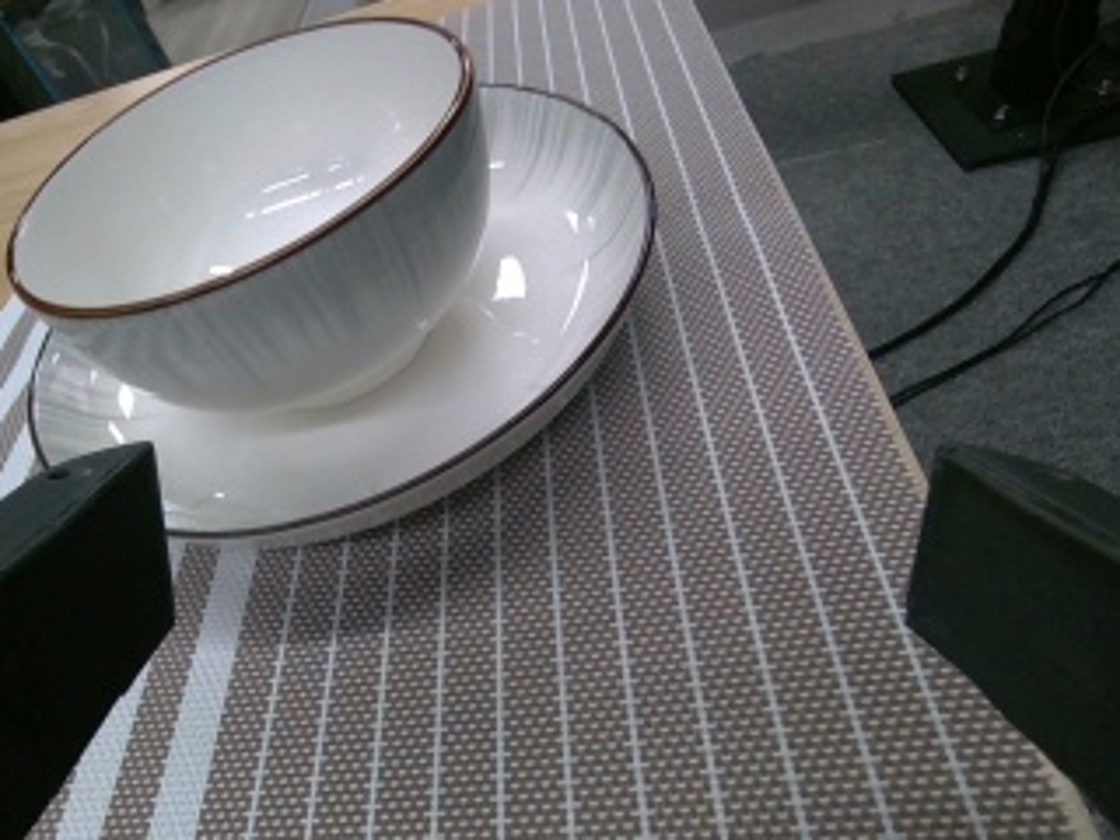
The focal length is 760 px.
how far away is the white plate from the camera in this shot
(Unit: inches) Write numbers in words.
eight inches
So how far away from us is the striped placemat in this picture? (Unit: inches) Write numbers in words.
six inches
Would a 2 inches slot accommodate the bowl widthwise? Answer yes or no.
no
Give the 3D distance separating the white plate @ (292, 477) and the striped placemat @ (603, 656). (Unit: inches) Write numbers in words.
four inches
Work out how far the bowl is from the camera's viewpoint. (Unit: inches) Write numbers in words.
nine inches
